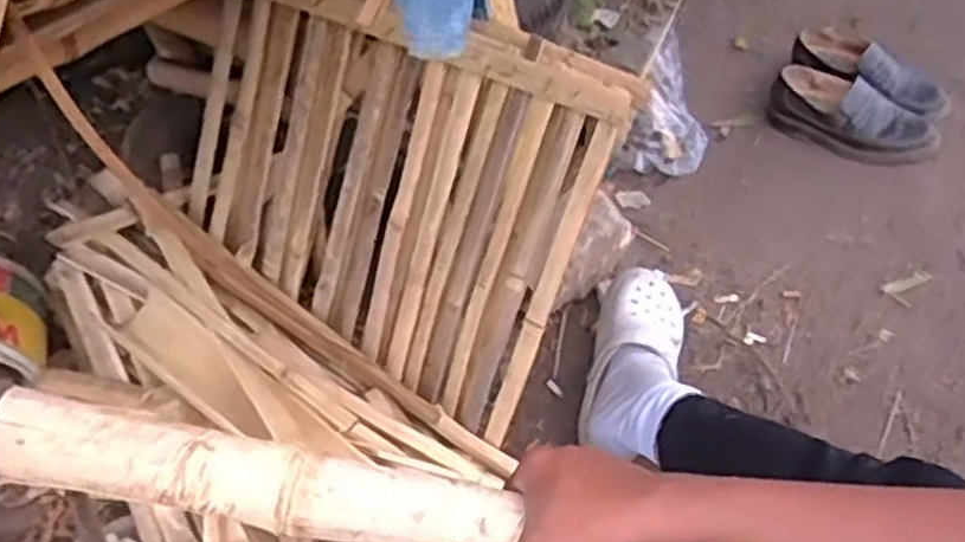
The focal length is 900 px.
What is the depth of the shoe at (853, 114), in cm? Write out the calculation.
Edges: (772, 85), (933, 150)
Real size across the line of sight ≈ 27.6 cm
Size in the image = √((933 − 772)² + (150 − 85)²) = 174 px
Distance = focal length × real size ÷ size in the image = 900 × 27.6 ÷ 174 = 142.8 cm
